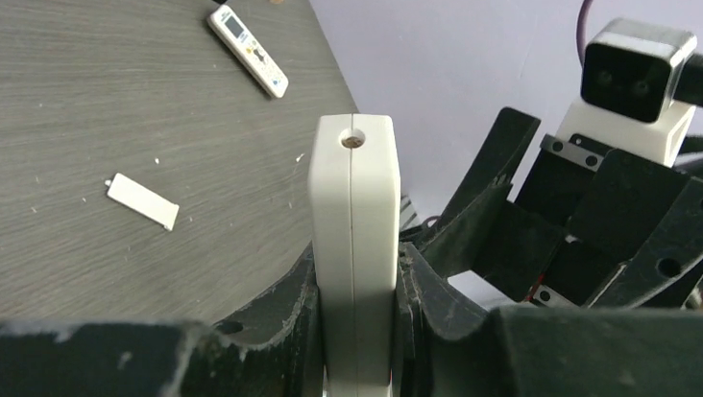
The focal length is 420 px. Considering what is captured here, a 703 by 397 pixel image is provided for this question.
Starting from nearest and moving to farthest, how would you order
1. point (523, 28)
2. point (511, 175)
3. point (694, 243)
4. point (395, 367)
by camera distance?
point (395, 367) → point (694, 243) → point (511, 175) → point (523, 28)

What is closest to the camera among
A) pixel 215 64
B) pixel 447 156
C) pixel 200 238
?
pixel 200 238

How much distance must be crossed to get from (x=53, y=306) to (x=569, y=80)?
2.605 ft

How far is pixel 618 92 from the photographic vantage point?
0.671ft

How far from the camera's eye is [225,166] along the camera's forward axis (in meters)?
0.47

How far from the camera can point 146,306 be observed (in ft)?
1.11

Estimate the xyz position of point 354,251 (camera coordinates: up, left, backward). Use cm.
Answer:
(-1.2, -0.1, -9.6)

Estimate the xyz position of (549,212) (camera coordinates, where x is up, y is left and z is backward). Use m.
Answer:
(-0.008, -0.114, -0.231)

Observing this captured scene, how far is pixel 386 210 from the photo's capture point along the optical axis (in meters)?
0.09

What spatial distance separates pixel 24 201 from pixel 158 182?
0.11 m

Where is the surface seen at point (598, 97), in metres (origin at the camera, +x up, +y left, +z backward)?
(0.054, -0.133, -0.214)

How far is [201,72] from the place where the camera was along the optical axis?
490mm

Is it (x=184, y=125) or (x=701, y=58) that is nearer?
(x=701, y=58)

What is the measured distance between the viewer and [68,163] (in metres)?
0.33

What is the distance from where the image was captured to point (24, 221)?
0.948 ft

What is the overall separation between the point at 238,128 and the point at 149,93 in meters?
0.12

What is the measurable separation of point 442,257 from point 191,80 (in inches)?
14.88

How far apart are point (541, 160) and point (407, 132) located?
64.4cm

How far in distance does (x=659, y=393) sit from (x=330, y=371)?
0.10 m

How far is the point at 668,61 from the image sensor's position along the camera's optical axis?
17.5cm

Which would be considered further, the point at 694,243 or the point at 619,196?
the point at 619,196

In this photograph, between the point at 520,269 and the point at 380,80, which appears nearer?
the point at 520,269

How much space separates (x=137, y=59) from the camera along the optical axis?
0.42 meters
